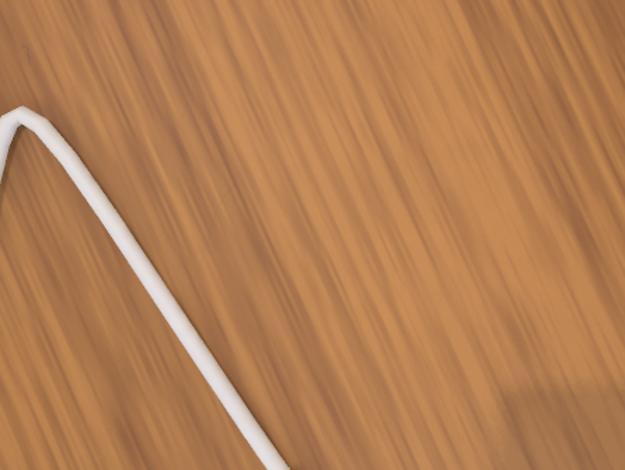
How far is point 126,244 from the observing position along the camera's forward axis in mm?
248

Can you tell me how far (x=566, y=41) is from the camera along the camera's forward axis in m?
0.239

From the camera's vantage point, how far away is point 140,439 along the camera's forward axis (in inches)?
10.12

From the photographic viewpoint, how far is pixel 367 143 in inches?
9.70

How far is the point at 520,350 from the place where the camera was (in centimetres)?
24.5

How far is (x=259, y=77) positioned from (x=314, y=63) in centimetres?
2.0

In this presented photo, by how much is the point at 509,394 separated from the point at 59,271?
0.549 ft

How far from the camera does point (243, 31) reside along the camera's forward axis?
24.9cm

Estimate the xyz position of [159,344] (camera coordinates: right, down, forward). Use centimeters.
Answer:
(-5.5, 3.9, 25.5)

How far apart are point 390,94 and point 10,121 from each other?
13.6 cm

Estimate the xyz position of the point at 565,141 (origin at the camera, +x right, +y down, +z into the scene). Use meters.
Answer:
(0.089, -0.033, 0.241)

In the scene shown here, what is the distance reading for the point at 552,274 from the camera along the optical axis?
243mm

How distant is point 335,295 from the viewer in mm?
249

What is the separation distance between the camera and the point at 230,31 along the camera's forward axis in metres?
0.249

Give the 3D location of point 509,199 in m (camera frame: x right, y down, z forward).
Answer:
(0.070, -0.012, 0.243)
